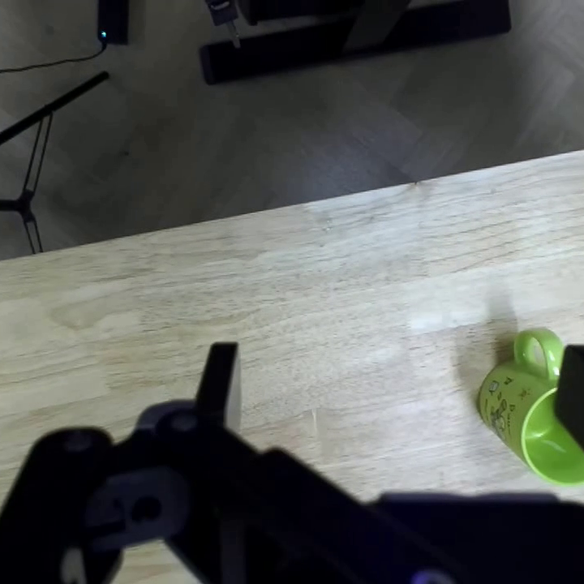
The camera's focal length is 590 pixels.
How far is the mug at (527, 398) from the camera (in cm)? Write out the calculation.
Physical size ~ 11.9 cm
Edge pixels: (513, 350), (551, 482)
Size in pixels = sqrt((551 - 513)**2 + (482 - 350)**2) = 137 px
Distance from the camera = focal length * physical size / size in pixels = 590 * 11.9 / 137 = 51.2 cm
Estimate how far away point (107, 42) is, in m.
1.137
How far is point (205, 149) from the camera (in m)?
1.187
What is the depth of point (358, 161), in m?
1.204
